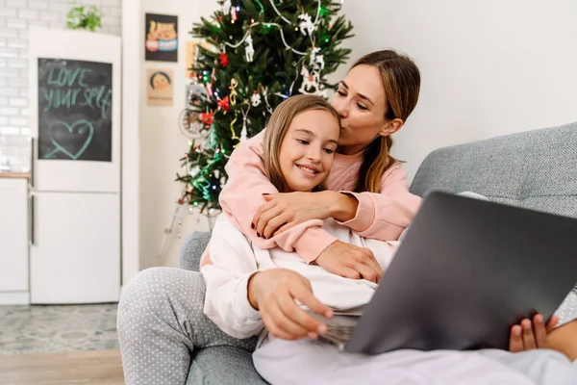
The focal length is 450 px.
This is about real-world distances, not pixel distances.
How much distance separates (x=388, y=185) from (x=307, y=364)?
0.66 metres

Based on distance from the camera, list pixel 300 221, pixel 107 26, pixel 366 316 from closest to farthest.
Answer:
pixel 366 316, pixel 300 221, pixel 107 26

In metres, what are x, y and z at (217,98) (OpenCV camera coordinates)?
(-0.36, -0.48, 2.32)

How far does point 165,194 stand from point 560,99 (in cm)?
314

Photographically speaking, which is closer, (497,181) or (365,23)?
(497,181)

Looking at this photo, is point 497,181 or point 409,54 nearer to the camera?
point 497,181

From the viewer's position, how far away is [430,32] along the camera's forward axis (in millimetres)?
1997

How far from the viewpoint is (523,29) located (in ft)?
4.59

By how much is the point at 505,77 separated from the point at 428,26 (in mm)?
651

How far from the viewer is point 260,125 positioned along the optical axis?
2.27 metres

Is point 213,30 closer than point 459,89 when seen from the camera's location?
No

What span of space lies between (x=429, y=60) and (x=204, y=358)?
5.41ft

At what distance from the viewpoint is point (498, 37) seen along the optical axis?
5.00 feet

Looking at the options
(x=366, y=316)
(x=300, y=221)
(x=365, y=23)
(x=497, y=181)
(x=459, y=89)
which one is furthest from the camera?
(x=365, y=23)

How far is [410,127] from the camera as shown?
2.21 metres

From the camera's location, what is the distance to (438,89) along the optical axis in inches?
76.2

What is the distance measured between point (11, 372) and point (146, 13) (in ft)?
9.24

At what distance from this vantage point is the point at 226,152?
2.36m

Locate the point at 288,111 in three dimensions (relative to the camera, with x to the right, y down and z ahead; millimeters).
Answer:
(-1, -204, 1128)

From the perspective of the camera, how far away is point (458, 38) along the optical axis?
178 cm

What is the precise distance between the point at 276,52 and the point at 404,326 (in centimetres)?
196

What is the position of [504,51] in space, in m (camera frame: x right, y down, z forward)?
(0.72, -0.47, 1.49)

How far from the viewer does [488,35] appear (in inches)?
62.4
